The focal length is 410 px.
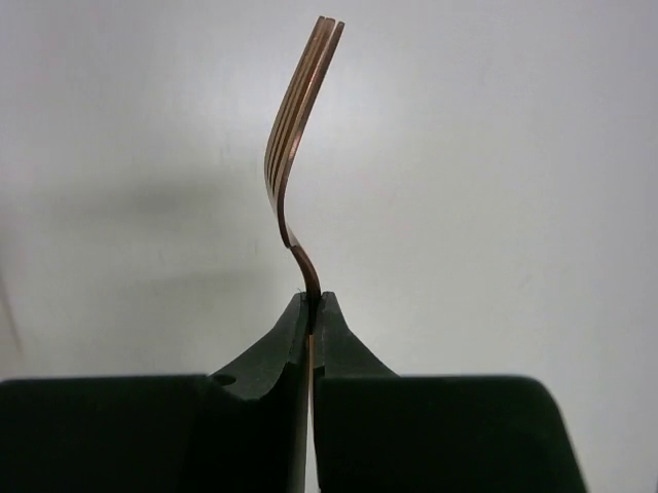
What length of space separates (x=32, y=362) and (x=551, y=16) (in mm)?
355

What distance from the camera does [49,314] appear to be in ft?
0.676

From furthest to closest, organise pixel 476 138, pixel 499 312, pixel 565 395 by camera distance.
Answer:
pixel 565 395
pixel 499 312
pixel 476 138

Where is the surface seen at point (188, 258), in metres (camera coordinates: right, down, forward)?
(-0.077, 0.005, 0.219)

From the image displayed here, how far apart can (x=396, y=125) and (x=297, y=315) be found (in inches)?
6.17

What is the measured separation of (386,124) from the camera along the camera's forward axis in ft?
0.763

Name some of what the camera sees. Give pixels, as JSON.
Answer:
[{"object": "fork", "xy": [299, 135]}]

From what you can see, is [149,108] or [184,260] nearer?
[149,108]

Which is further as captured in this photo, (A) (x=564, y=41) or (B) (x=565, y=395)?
(B) (x=565, y=395)

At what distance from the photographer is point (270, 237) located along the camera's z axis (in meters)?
0.229

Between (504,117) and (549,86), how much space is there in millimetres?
38

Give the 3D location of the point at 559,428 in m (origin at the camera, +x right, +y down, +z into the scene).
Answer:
(0.018, 0.014, 0.031)

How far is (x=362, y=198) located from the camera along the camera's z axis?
0.239 metres

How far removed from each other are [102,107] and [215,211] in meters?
0.072

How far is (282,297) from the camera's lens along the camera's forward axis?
239 mm

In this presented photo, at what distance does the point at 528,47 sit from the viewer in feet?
0.808

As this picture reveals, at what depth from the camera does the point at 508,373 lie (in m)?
0.303

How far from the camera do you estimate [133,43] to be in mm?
189
